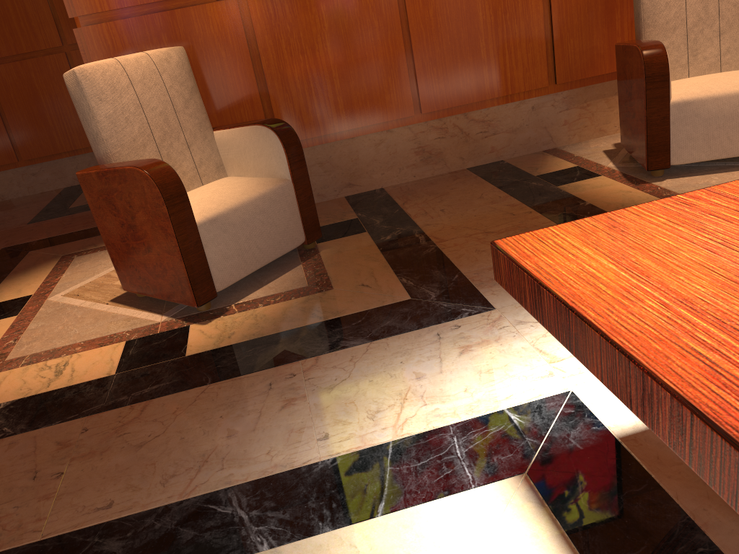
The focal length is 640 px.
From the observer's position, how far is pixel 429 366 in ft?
6.05

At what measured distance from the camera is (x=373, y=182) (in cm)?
363

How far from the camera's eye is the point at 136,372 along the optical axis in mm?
2124

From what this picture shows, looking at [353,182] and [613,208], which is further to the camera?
[353,182]

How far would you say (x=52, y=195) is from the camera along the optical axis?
5.16 metres

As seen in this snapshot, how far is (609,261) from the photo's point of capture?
1049 mm

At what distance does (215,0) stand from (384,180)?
4.21 feet

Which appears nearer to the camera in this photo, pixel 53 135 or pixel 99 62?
pixel 99 62

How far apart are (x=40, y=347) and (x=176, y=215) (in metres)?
0.77

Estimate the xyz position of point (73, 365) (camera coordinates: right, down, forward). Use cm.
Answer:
(-104, 40, 226)

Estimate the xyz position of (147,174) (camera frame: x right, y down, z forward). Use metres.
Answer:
(-0.79, -0.27, 2.26)

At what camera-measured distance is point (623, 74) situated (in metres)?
3.17

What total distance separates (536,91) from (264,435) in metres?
2.69

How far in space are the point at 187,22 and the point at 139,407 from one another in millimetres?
2019

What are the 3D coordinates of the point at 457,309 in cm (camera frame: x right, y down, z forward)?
(29, 19, 213)

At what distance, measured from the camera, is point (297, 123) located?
341 cm

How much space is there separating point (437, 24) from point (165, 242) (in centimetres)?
191

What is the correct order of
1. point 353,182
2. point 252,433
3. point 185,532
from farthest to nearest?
point 353,182, point 252,433, point 185,532

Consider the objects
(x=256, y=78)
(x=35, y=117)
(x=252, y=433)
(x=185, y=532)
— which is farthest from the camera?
(x=35, y=117)

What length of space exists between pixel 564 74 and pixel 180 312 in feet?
8.14

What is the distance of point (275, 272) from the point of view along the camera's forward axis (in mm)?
2737

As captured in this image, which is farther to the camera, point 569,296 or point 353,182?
point 353,182

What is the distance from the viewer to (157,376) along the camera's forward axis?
6.81 feet
